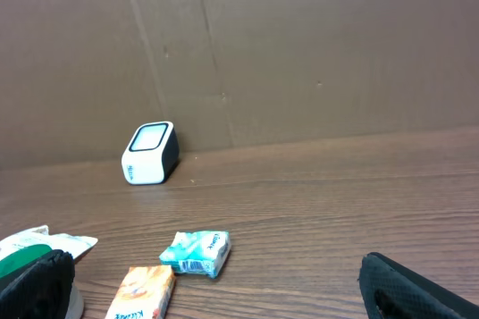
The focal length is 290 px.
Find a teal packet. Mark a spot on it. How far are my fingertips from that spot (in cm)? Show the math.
Where the fingertips would meet: at (222, 266), depth: about 9.5 cm
Teal packet: at (196, 254), depth: about 32.4 cm
Forward = object depth - fingertip depth = 32.4 - 9.5 = 22.9 cm
Right of the fingertips: about -2.9 cm
Down from the fingertips: about 7.1 cm
Total distance = sqrt(forward^2 + right^2 + down^2) = sqrt(22.9^2 + (-2.9)^2 + 7.1^2) = 24.2 cm
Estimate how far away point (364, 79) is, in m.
0.529
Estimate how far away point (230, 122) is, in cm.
63.2
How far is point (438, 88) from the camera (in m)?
0.508
